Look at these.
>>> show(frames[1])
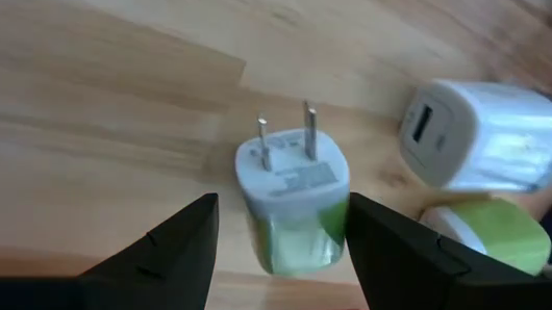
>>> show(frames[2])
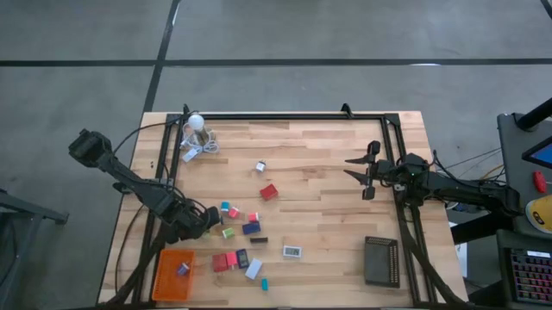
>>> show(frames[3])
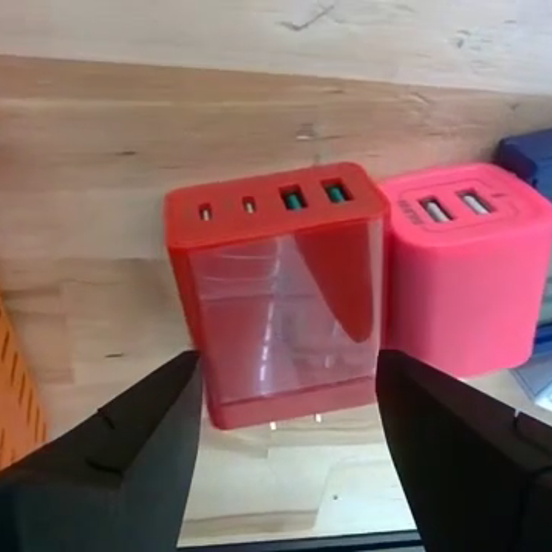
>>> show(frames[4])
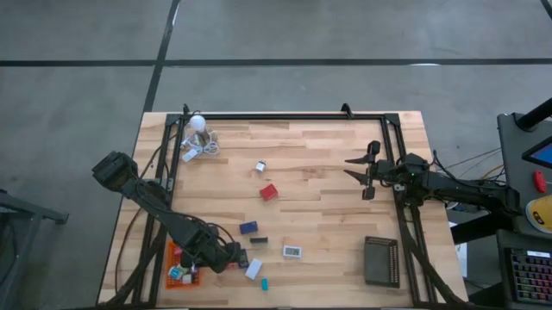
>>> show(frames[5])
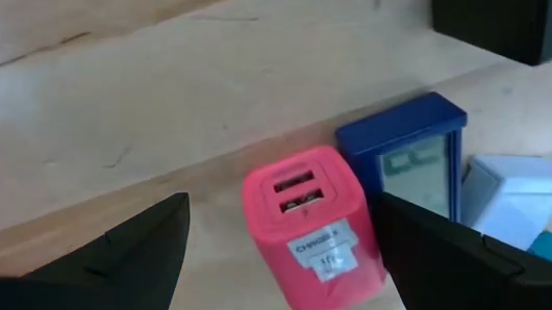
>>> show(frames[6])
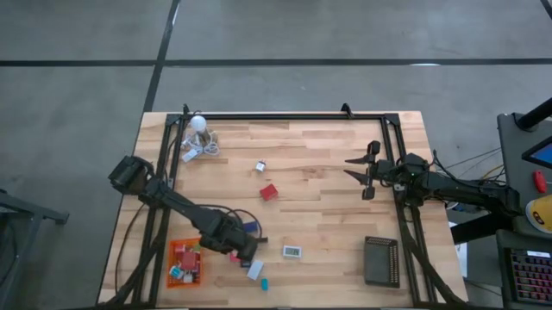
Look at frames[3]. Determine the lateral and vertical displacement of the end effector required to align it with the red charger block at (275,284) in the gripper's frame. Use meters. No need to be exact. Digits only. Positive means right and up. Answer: 0.00, 0.02
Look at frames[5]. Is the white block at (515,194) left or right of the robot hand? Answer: right
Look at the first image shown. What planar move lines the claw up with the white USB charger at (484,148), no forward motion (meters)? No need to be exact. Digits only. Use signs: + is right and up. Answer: 0.05, 0.03
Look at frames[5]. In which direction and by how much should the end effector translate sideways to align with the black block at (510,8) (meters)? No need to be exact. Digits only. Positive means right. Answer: 0.04
